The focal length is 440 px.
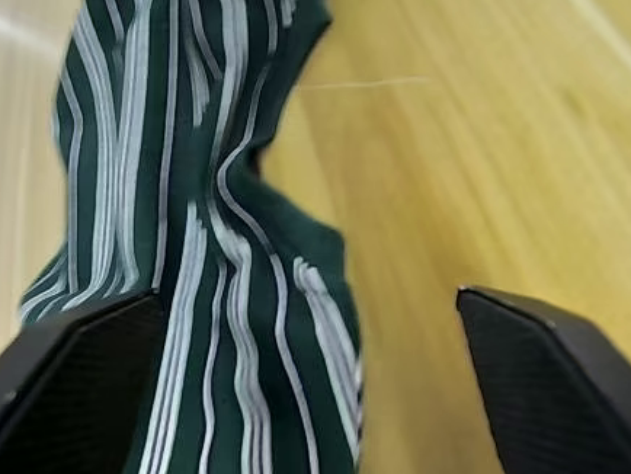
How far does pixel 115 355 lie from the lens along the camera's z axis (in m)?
0.075

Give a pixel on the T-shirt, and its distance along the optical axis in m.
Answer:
(211, 218), 0.176 m

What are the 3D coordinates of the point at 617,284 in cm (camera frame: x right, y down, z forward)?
(6.5, 1.0, 9.8)

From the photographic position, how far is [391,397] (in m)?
0.124

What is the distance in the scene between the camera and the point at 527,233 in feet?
0.369

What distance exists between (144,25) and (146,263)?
0.382ft

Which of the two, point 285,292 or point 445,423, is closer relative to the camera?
point 445,423

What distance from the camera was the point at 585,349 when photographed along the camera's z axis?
0.210ft

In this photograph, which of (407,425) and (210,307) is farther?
(210,307)

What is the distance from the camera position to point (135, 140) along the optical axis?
0.678 feet

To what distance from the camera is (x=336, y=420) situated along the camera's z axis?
0.129 m

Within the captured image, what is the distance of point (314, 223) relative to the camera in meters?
0.155

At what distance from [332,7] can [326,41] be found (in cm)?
1.4

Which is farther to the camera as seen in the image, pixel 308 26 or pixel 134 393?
pixel 308 26

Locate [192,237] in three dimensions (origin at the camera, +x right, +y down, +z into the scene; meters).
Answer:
(-0.051, 0.000, 0.181)

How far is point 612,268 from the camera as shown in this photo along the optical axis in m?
0.099

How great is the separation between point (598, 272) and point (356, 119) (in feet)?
0.289
